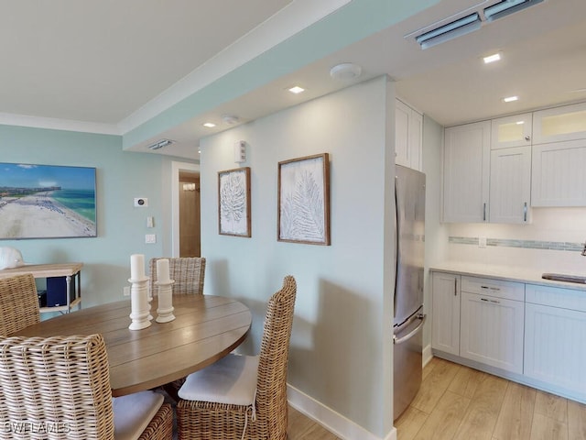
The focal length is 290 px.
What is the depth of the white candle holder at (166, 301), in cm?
184.9
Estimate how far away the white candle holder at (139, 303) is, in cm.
169.0
